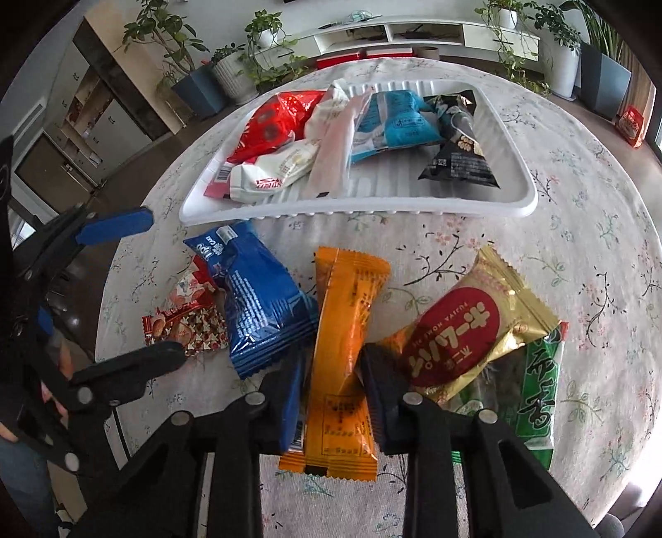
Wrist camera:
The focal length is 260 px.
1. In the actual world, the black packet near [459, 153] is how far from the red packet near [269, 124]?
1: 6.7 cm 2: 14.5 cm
2
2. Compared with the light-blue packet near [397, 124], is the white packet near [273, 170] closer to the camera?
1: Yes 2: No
2
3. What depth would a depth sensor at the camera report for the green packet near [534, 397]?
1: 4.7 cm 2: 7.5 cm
2
